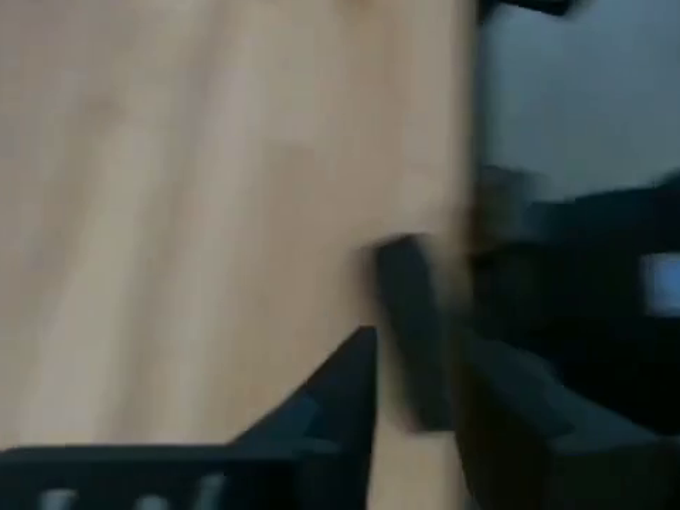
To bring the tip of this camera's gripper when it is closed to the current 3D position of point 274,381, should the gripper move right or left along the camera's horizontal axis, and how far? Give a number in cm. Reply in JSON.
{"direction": "left", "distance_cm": 5.1}

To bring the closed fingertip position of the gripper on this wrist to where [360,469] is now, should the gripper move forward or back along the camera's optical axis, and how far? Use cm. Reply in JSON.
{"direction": "back", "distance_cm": 4.0}

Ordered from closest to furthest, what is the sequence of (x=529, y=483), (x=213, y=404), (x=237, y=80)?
(x=529, y=483), (x=213, y=404), (x=237, y=80)

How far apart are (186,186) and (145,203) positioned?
24 millimetres

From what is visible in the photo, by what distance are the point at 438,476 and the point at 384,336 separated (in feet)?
0.26

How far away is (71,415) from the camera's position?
0.23 meters

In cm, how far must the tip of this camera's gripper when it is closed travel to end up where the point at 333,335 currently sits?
15.2

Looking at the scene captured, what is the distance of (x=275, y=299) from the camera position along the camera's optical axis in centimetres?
25.8

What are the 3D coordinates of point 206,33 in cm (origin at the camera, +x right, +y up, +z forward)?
(-8.6, 14.3, 30.1)

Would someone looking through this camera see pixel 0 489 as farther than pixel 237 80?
No

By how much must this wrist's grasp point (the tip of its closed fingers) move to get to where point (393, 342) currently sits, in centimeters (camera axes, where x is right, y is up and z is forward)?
(1.5, -2.9, 15.0)

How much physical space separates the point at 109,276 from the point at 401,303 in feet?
0.52

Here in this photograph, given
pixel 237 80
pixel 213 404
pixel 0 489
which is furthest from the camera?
pixel 237 80

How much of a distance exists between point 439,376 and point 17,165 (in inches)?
10.24

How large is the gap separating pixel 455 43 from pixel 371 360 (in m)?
0.31

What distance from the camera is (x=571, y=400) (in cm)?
6.7

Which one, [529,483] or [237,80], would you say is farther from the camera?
[237,80]

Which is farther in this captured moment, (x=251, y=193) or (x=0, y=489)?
(x=251, y=193)

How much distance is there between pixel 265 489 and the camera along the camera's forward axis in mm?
36

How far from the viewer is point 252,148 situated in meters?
0.28

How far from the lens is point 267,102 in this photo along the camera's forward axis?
0.29 metres

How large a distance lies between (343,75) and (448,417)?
22.5 cm

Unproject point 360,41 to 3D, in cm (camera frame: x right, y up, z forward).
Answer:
(1.5, 14.8, 31.9)

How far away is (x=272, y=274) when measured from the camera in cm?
26.2

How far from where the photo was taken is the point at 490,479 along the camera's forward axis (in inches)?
2.96

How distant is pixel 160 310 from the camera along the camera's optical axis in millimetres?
248

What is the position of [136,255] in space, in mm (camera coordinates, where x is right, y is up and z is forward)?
(-110, 0, 254)
